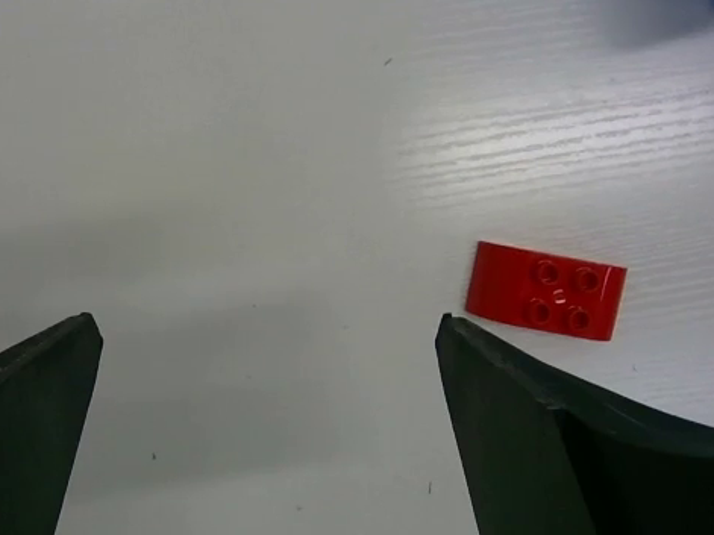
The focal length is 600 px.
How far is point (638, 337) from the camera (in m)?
0.255
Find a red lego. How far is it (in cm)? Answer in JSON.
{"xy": [526, 288], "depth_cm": 24.9}
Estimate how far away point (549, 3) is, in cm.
24.5
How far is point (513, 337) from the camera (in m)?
0.256
